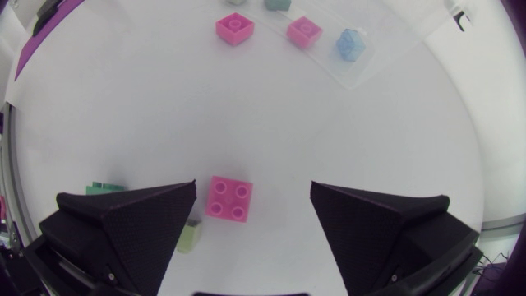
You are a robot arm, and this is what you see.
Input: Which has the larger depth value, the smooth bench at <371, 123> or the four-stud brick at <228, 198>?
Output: smooth bench
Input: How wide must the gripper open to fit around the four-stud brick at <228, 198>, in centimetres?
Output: 3
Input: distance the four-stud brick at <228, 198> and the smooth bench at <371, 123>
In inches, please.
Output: 7
